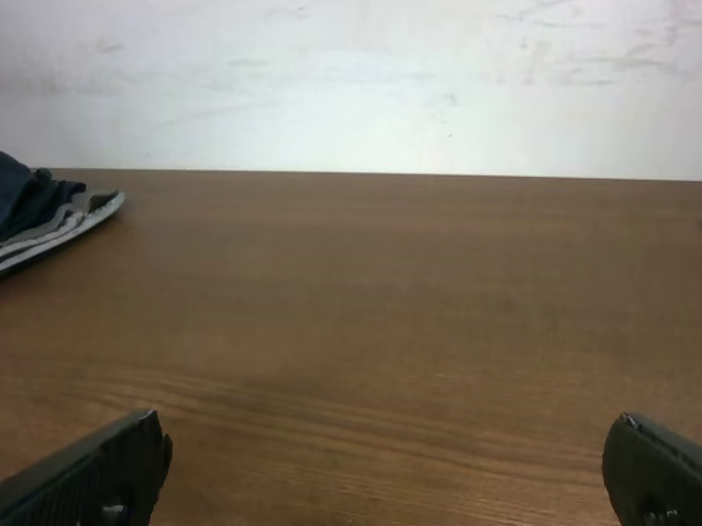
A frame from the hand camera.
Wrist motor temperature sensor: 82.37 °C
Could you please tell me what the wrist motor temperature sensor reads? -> The wrist motor temperature sensor reads 82.37 °C.
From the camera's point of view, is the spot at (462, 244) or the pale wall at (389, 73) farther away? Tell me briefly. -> Probably the pale wall at (389, 73).
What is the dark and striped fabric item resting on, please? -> On the brown wooden surface
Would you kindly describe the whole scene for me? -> A brown, wood-grained surface fills most of the view, with a pale, slightly marked wall behind it. A dark item with grey and white striped edging, which looks like fabric, is partly visible at the left. Two black gripper fingers show at the bottom corners.
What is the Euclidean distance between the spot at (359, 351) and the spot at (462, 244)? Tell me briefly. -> Looks like 17 centimetres.
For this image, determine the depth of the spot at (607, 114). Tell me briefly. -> 52 centimetres.
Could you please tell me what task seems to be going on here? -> Unclear; the gripper is over a table
